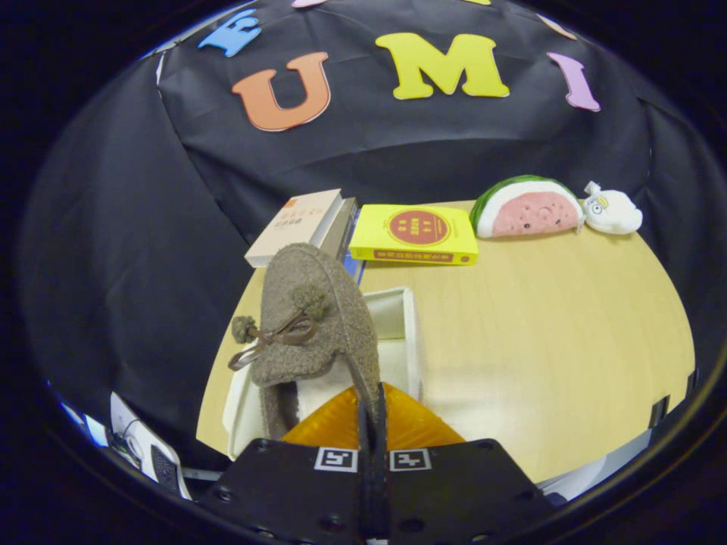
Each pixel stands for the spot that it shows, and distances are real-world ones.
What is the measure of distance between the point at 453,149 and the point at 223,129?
815mm

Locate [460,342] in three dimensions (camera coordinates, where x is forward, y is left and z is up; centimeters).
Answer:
(35.3, -15.2, -12.8)

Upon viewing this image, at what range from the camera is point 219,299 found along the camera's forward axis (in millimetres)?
950

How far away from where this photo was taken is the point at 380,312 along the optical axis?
29.8 centimetres

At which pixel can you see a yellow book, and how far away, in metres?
(416, 234), 0.499 metres

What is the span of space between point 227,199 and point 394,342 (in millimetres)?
914

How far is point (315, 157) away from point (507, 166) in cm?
64.5

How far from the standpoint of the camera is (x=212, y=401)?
35.8cm

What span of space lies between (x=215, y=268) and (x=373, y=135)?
2.783 feet

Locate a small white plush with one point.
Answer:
[611, 212]

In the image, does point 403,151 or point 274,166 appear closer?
point 403,151

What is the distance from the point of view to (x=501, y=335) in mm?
338

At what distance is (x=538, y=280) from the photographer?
1.299 feet

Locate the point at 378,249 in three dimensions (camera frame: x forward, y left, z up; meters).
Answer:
(0.485, -0.029, 0.053)

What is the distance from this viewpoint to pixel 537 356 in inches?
11.28

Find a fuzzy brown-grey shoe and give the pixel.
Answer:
[315,319]

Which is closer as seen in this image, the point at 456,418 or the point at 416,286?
the point at 456,418

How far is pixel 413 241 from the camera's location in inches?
18.98

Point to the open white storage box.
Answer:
(413,332)

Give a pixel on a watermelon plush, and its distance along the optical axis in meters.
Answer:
[527,209], 0.429 meters

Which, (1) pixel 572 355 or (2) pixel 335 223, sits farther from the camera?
(2) pixel 335 223

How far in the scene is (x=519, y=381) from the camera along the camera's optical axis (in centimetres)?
26.7
